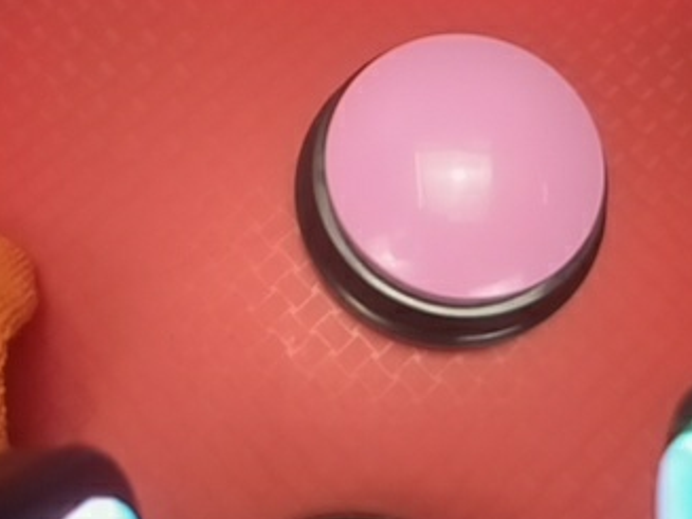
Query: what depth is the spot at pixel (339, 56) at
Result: 21.4 cm, roughly.
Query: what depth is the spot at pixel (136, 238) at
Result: 20.2 cm, roughly.
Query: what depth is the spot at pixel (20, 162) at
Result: 20.7 cm, roughly.
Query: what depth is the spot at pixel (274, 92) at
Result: 21.1 cm, roughly.
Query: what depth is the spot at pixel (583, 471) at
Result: 18.6 cm, roughly.
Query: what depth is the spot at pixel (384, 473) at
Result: 18.7 cm, roughly.
